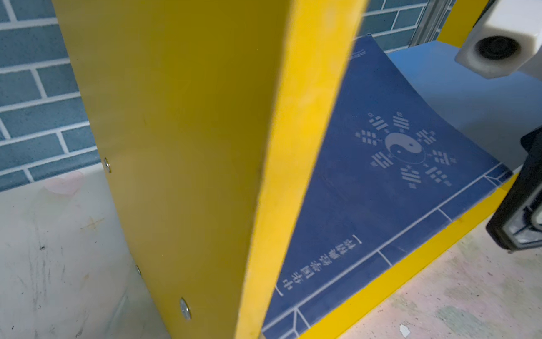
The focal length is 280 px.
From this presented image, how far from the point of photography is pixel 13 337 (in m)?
0.206

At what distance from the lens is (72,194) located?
34.9cm

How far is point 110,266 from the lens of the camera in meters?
0.279

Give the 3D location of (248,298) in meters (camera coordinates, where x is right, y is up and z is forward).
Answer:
(-0.006, -0.031, 0.067)

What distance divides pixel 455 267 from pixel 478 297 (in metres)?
0.037

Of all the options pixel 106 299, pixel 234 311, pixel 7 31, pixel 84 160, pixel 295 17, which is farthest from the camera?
pixel 84 160

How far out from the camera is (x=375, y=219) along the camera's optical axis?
15.8 cm

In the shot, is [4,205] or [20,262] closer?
[20,262]

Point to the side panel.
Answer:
(199,165)

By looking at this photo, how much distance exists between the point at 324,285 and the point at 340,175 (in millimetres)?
68

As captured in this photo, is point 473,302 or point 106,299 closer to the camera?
point 106,299

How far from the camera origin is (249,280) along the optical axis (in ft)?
0.203

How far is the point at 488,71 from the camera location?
0.197m

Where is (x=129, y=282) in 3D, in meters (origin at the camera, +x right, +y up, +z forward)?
(-0.154, -0.113, 0.270)

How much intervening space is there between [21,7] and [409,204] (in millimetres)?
417

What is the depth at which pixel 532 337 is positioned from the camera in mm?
314

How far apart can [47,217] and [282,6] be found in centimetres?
40.7

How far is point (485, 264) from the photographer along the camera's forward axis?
37.9 cm
